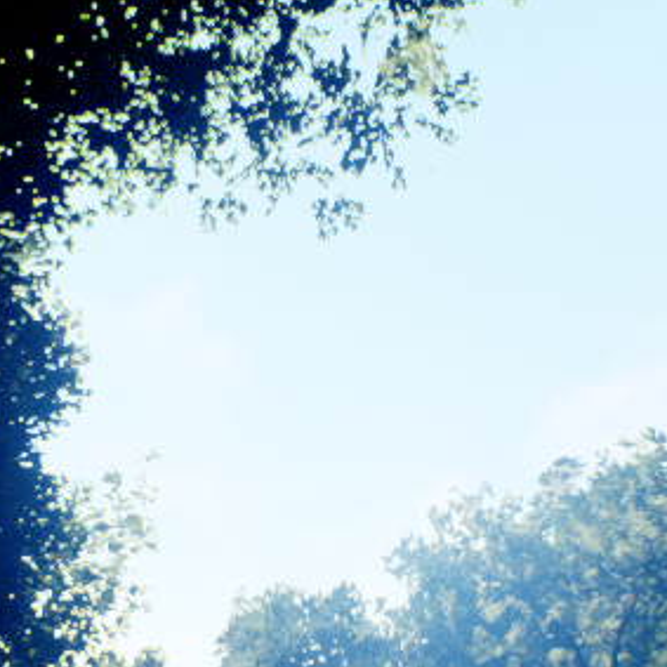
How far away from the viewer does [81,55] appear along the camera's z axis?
1040 cm

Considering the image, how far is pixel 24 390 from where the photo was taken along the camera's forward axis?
88.6 ft

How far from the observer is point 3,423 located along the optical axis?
27480 millimetres

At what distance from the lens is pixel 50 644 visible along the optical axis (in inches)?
1857

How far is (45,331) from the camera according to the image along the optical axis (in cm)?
2748

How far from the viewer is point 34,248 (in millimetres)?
29308

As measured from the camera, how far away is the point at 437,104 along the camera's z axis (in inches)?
600
